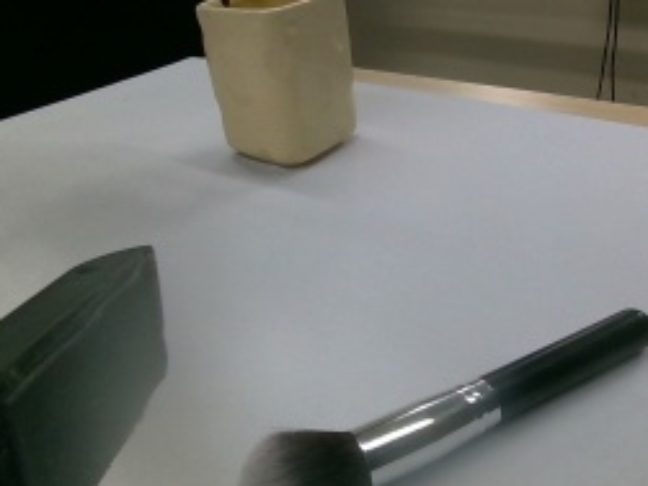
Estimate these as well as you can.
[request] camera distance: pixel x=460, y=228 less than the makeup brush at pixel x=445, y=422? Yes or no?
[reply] No.
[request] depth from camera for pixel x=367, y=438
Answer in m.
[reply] 0.177 m.
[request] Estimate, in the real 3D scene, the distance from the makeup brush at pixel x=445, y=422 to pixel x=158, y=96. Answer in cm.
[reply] 50.5 cm.
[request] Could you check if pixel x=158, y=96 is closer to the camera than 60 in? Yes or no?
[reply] Yes.
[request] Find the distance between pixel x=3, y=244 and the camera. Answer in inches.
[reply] 14.2 in.
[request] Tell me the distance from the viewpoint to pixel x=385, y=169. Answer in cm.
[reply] 38.3 cm.
